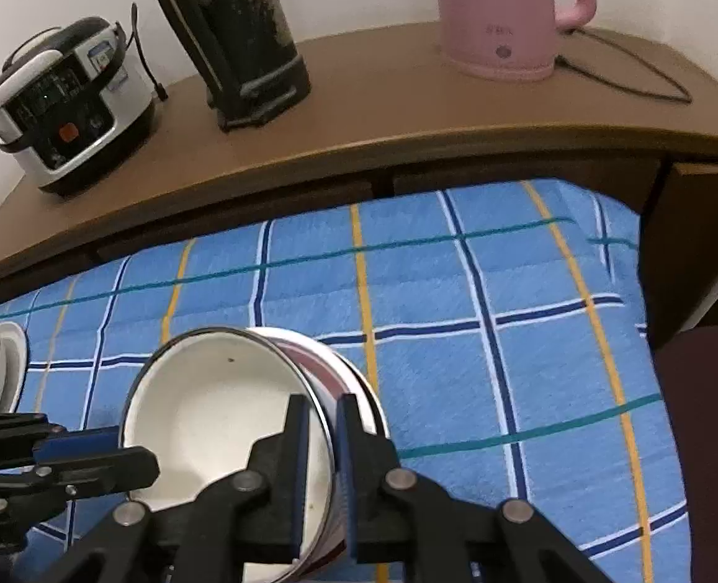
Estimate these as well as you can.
[request] what depth is the spot at (586, 400) at
Use mm. Roughly is fine.
[reply] 200 millimeters or so.
[request] The spot at (316, 45) and the spot at (208, 298): which one is nearer to the camera?
[reply] Should be the spot at (208, 298).
[request] Which has the lower depth value, the spot at (526, 139) or the spot at (237, 504)?
[reply] the spot at (237, 504)
[request] Depth reading at the spot at (113, 219)? Use mm. Roughly is fine.
[reply] About 339 millimeters.
[request] Can you tell how far the spot at (108, 360) is from the camera? Use mm. Roughly is fine.
[reply] I'd say 272 millimeters.
